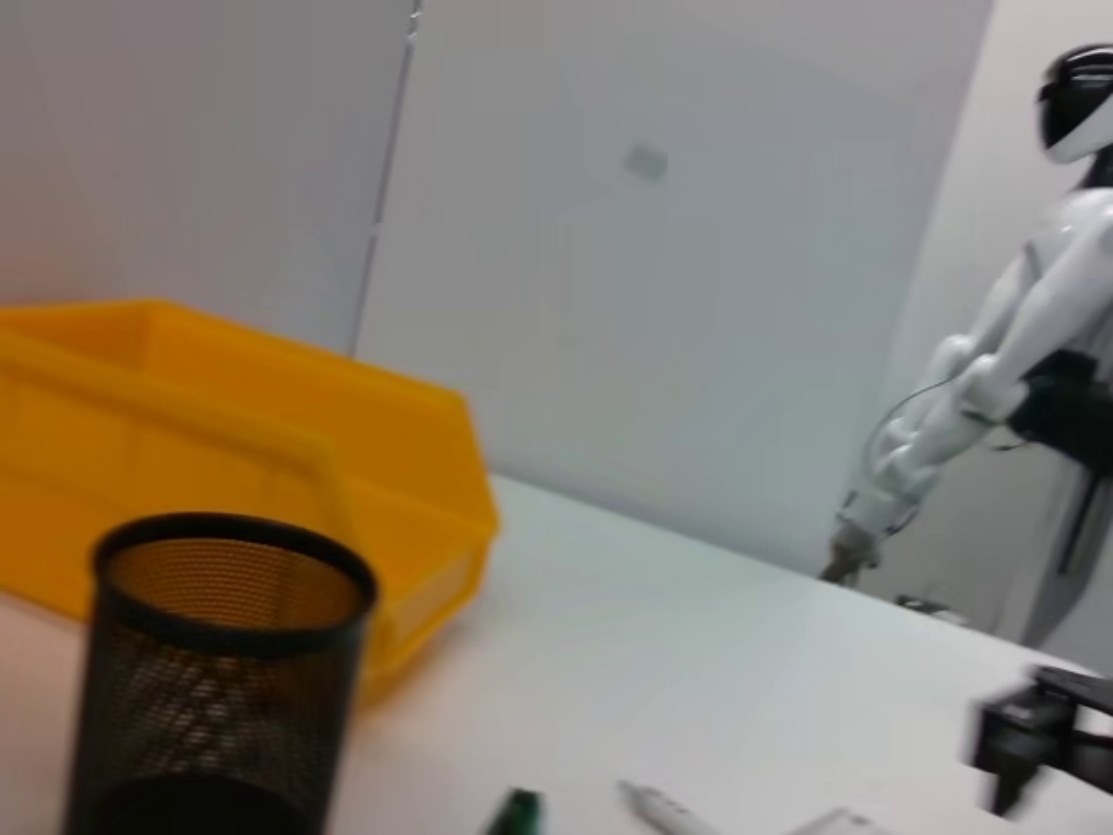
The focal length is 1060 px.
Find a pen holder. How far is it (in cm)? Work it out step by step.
Location: (218, 698)
Edge pixels: (86, 667), (352, 696)
Size in the image = √((352 − 86)² + (696 − 667)²) = 268 px
True size ≈ 7.3 cm
Depth = focal length × true size / size in the image = 1060 × 7.3 / 268 = 28.9 cm
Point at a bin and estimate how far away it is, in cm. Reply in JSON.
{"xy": [228, 453], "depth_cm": 41.1}
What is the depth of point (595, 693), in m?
0.515
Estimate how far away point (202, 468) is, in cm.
41.7
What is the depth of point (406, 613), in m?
0.435
